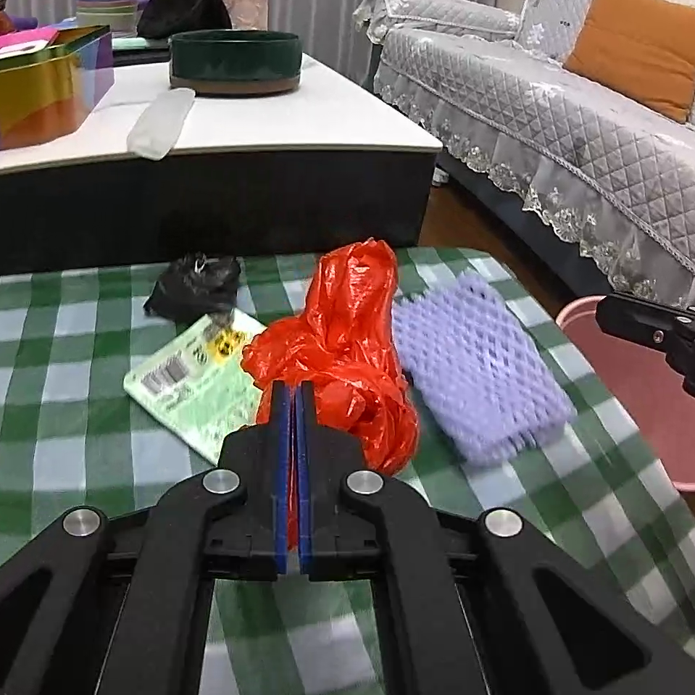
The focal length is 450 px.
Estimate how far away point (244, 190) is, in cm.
32.5
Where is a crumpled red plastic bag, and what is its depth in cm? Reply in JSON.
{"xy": [345, 361], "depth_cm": 16.3}
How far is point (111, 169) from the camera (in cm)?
28.9
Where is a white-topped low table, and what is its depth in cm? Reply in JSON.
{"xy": [269, 124], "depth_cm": 34.2}
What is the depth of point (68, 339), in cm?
27.9
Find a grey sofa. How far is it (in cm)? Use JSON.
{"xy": [620, 136], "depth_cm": 61.6}
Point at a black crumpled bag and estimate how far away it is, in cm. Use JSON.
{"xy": [196, 281], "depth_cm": 31.1}
